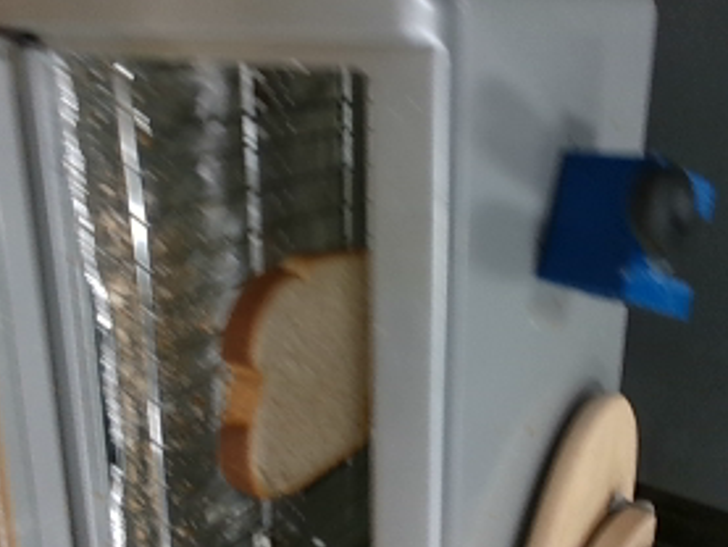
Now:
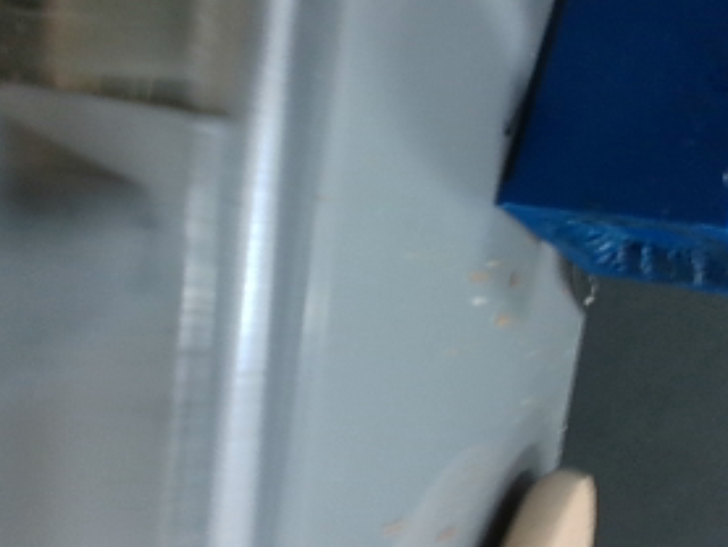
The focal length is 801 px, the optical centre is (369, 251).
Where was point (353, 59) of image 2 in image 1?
[460, 267]
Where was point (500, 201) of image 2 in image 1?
[540, 274]
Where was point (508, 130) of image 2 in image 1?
[541, 245]
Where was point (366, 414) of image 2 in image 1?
[480, 380]
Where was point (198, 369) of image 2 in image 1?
[419, 374]
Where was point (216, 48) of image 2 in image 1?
[417, 280]
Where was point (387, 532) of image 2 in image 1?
[497, 424]
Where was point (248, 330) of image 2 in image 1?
[434, 361]
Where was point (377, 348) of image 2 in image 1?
[482, 355]
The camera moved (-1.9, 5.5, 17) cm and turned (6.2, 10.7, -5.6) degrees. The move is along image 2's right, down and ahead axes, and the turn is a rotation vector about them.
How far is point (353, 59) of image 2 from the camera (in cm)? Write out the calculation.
Same point in image 1: (460, 267)
Lens distortion: small
Corrected for the turn = (460, 267) rotated by (-6.2, -10.7, 5.6) degrees = (304, 356)
Shift in y = 356 - 59 = 297 px
Pixels from centre = 356 - 251 = 105 px
Depth = (focal length * move down - pixels from centre * move ahead) / shift = (801 * 5.5 - 105 * 17) / 297 = (4405.5 - 1785) / 297 = 2620.5 / 297 = 8.8 cm
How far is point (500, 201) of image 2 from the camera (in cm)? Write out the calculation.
Same point in image 1: (540, 274)
Lens distortion: small
Corrected for the turn = (540, 274) rotated by (-6.2, -10.7, 5.6) degrees = (382, 369)
Shift in y = 369 - 201 = 168 px
Pixels from centre = 369 - 251 = 118 px
Depth = (focal length * move down - pixels from centre * move ahead) / shift = (801 * 5.5 - 118 * 17) / 168 = (4405.5 - 2006) / 168 = 2399.5 / 168 = 14.3 cm
